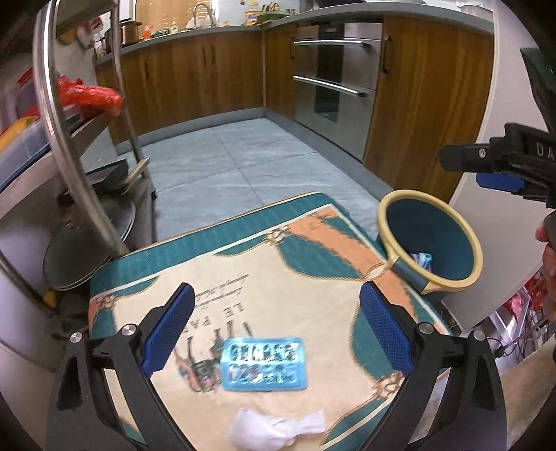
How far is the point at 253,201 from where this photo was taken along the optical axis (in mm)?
791

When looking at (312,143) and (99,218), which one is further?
(312,143)

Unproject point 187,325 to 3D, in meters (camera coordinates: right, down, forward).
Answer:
(-0.117, 0.131, 0.247)

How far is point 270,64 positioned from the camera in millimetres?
1163

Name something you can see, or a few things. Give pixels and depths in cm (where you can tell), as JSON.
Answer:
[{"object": "patterned cloth", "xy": [312, 277], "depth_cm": 30.4}, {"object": "blue packet", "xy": [264, 364], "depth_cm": 21.0}, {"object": "metal rack", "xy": [66, 145]}]

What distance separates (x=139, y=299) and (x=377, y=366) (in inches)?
13.61

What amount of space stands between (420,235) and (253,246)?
1.367 feet

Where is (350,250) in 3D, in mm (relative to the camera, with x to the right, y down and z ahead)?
(122, 37, 335)

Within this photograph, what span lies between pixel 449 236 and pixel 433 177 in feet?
0.768

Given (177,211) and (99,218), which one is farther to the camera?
(177,211)

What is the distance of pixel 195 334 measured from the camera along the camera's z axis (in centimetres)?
23.9

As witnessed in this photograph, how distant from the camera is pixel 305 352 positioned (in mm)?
225

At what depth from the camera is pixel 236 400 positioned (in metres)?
0.180

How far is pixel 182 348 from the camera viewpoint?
223 mm

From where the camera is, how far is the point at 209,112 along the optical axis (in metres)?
1.348

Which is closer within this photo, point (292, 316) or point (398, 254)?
point (292, 316)

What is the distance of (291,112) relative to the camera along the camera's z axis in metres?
1.177

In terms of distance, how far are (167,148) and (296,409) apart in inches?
57.16
